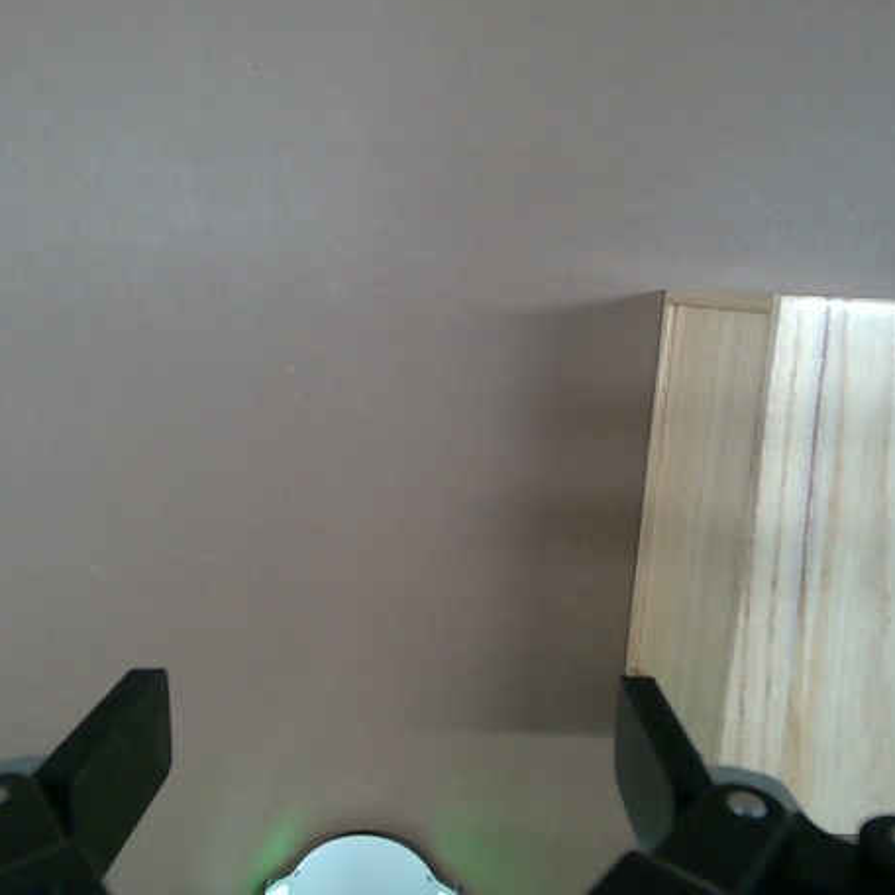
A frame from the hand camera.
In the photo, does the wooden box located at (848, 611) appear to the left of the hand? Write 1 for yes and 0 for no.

0

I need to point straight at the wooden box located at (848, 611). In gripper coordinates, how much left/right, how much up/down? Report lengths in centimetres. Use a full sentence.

The gripper should go 25.8 centimetres to the right and 7.3 centimetres down.

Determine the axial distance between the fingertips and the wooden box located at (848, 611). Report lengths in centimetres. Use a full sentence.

In the pointing direction, the distance still to close between the jaws and the wooden box located at (848, 611) is 29.2 centimetres.

